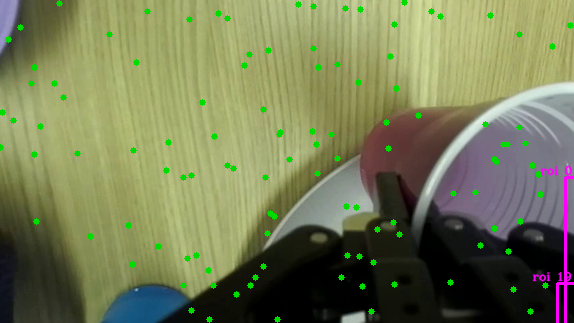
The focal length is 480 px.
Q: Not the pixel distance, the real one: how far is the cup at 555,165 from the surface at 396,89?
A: Around 10.8 centimeters, point to point.
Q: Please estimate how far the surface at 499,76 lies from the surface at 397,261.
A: Best guess: 22.8 centimeters.
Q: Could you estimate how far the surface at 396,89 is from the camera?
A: Somewhere near 28.1 centimeters.
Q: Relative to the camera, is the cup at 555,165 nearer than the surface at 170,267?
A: yes
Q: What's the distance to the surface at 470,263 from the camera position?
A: I'd say 10.2 centimeters.
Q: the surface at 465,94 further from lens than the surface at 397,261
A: yes
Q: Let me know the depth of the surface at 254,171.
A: Close to 28.4 centimeters.
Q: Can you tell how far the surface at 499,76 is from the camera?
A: Looks like 28.8 centimeters.
